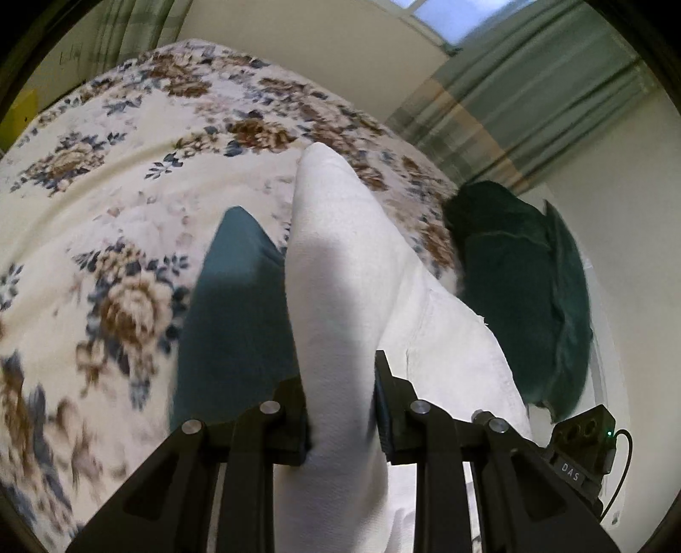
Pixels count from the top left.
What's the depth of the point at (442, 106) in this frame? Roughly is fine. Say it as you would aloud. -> nine hundred thirty-six millimetres
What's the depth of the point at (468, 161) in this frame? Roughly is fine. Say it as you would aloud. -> one thousand one hundred seventy-nine millimetres
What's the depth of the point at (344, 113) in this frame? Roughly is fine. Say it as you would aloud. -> seven hundred seventy-four millimetres
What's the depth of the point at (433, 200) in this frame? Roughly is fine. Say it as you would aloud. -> eight hundred thirty-seven millimetres
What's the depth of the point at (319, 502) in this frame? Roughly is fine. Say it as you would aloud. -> seventy millimetres
